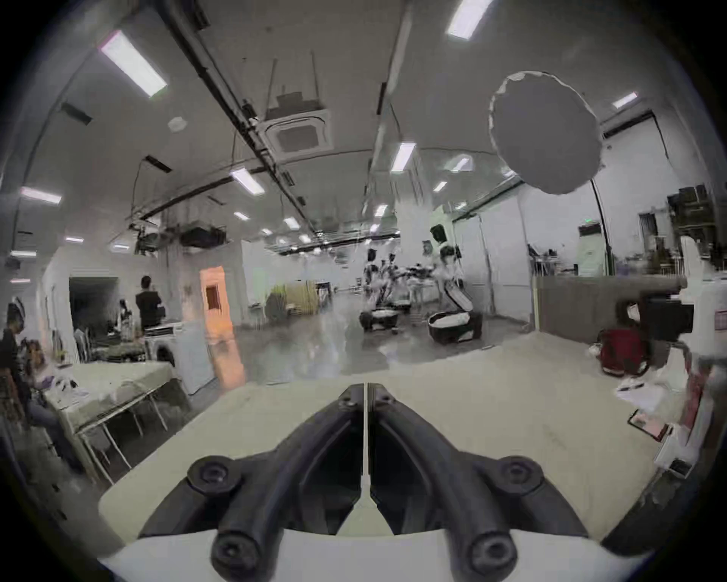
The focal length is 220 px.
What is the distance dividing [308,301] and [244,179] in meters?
4.932

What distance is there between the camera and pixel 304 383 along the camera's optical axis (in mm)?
1108

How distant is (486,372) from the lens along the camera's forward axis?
855 mm

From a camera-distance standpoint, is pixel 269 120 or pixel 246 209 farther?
pixel 246 209

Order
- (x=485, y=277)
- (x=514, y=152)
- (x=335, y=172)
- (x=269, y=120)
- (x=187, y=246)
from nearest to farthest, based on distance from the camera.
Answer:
(x=514, y=152) → (x=269, y=120) → (x=485, y=277) → (x=187, y=246) → (x=335, y=172)

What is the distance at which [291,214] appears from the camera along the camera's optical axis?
729.2cm

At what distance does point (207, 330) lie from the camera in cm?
631.8

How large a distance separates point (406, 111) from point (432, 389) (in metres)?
6.002

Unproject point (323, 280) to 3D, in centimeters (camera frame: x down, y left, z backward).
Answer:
(-43.2, 147.9, -787.2)

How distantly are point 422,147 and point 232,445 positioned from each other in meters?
7.995

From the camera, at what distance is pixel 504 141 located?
1.050m

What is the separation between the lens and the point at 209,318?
633.6 cm

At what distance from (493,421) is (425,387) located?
1.234 ft

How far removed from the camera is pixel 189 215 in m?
5.764

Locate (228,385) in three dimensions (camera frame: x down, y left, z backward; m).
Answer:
(1.175, 1.699, -2.203)

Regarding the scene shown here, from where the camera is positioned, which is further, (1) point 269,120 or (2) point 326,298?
(2) point 326,298

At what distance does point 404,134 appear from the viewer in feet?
17.016

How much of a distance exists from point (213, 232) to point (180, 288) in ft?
7.485

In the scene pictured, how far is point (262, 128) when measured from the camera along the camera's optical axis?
2.199 m

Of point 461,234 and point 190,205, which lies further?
point 190,205

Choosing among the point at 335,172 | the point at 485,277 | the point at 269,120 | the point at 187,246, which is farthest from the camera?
the point at 335,172

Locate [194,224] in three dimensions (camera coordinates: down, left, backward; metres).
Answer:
(-1.977, 4.998, -4.868)

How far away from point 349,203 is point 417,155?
339.1cm
